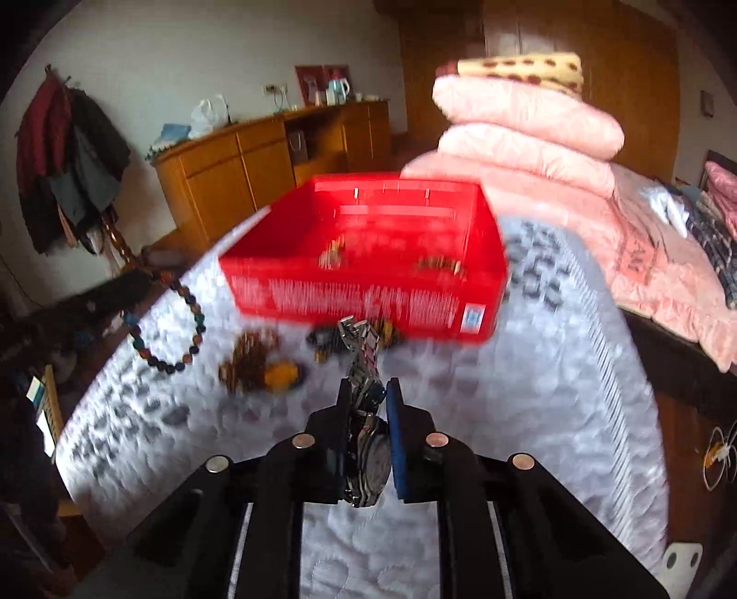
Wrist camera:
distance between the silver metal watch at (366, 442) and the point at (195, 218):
168.0 cm
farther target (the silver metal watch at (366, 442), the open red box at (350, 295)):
The open red box
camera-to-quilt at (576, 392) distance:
17.2 cm
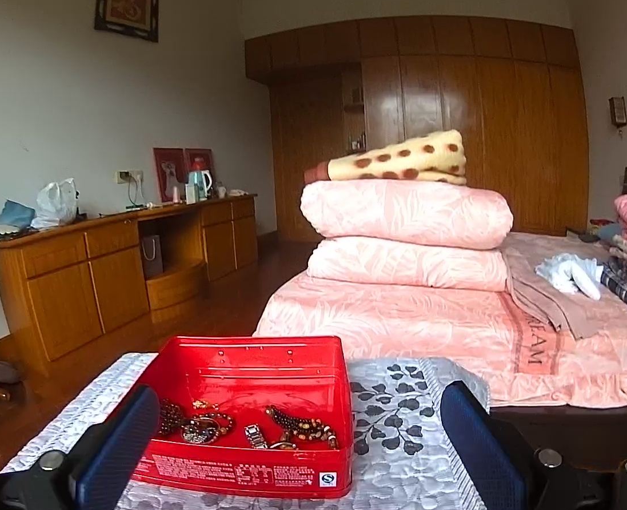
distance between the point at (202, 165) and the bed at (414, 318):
273.9 cm
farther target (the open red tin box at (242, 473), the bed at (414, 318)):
The bed
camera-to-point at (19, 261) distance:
116.4 cm
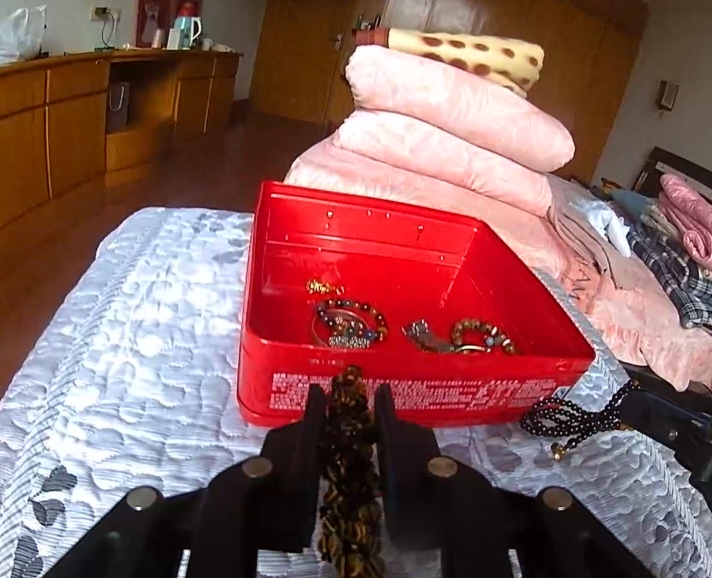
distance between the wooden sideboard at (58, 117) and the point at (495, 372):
170.7 cm
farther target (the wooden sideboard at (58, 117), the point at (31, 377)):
The wooden sideboard at (58, 117)
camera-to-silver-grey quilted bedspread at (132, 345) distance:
22.8 cm
